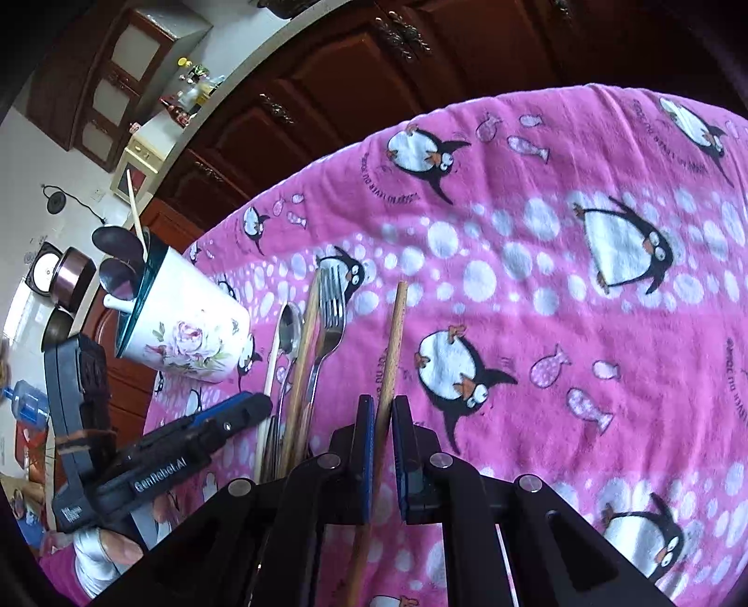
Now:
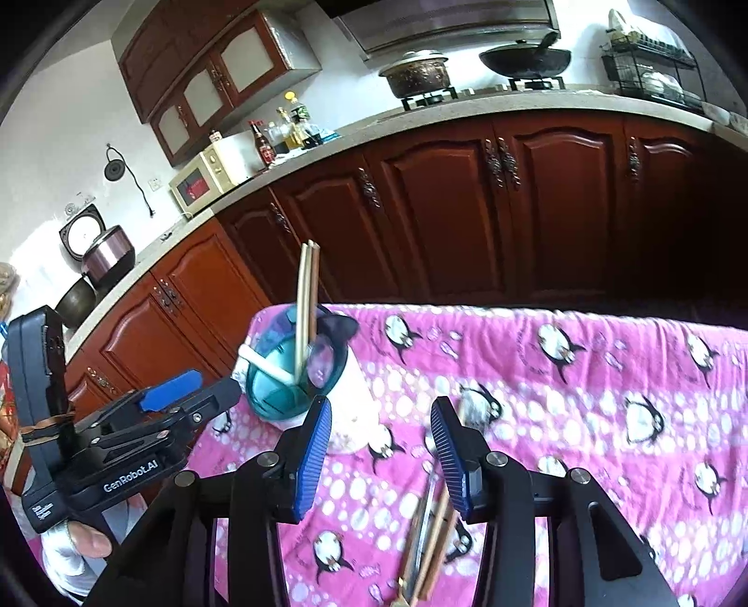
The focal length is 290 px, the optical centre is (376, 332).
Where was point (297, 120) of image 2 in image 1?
[197, 79]
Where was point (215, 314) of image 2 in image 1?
hidden
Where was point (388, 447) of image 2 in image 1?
[250, 358]
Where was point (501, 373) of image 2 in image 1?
[357, 221]
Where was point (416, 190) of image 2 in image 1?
[323, 92]
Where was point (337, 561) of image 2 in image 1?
hidden
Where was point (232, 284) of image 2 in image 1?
hidden
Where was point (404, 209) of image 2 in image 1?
[318, 115]
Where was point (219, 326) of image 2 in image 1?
hidden
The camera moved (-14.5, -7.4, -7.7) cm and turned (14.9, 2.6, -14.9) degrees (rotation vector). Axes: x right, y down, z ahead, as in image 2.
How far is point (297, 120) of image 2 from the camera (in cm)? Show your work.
Same point in image 1: (197, 79)
Lens distortion: too large to triangulate
Estimated depth ≈ 88.3 cm
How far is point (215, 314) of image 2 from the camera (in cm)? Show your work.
Same point in image 1: hidden, so can't triangulate
Estimated depth ≈ 116.3 cm
